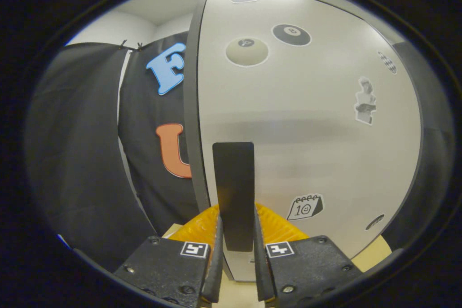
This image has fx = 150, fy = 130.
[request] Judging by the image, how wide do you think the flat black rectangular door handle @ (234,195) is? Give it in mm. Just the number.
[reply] 29
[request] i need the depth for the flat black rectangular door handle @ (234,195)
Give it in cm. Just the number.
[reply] 11.0
